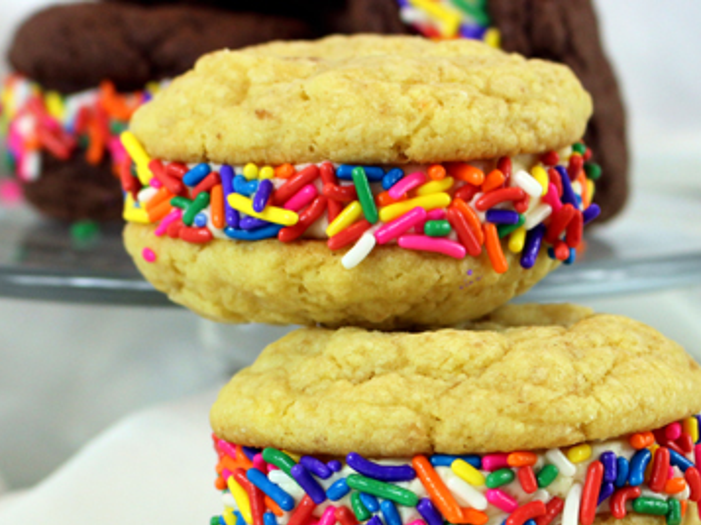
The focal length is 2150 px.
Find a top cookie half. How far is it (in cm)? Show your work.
Location: (366, 103)
Edge pixels: (134, 118), (590, 99)
Size in pixels = sqrt((590 - 134)^2 + (118 - 99)^2) = 456 px
Real size ≈ 5.9 cm
Depth = focal length * real size / size in pixels = 2150 * 5.9 / 456 = 27.8 cm
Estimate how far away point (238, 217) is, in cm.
28.2
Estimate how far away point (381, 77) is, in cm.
28.0
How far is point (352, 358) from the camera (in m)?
0.280
